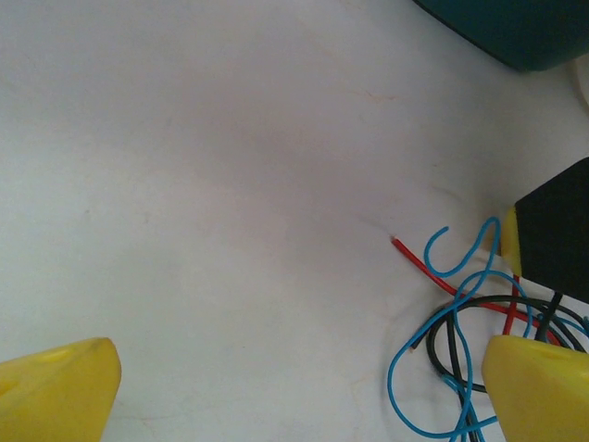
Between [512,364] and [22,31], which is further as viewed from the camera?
[22,31]

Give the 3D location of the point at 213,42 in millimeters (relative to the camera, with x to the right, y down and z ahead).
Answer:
(-34, -76, 153)

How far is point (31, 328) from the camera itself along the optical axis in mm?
115

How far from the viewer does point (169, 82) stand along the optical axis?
143 mm

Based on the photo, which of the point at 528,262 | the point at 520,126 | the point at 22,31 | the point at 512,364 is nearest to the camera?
the point at 512,364

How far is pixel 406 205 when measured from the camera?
181 millimetres

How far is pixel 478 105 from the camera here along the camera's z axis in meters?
0.21

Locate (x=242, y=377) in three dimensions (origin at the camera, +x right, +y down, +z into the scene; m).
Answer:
(-0.020, 0.060, 0.138)

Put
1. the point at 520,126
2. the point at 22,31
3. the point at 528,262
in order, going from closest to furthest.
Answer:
1. the point at 22,31
2. the point at 528,262
3. the point at 520,126

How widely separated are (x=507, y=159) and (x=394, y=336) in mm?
131

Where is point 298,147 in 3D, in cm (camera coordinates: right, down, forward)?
(0.2, -3.3, 16.2)

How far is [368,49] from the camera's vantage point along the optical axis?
186 millimetres

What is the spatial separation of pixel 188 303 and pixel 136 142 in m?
0.06

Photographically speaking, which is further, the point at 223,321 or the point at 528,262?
the point at 528,262

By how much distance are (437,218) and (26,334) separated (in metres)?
0.18

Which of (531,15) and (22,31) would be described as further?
(531,15)

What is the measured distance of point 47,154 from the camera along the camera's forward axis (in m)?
0.12

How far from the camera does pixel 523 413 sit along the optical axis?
7.9 cm

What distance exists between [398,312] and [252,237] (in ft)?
0.26

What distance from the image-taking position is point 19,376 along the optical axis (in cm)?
7.2

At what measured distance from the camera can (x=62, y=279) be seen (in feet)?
0.39

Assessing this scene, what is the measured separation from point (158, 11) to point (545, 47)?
20.6 cm

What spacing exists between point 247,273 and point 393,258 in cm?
7.2
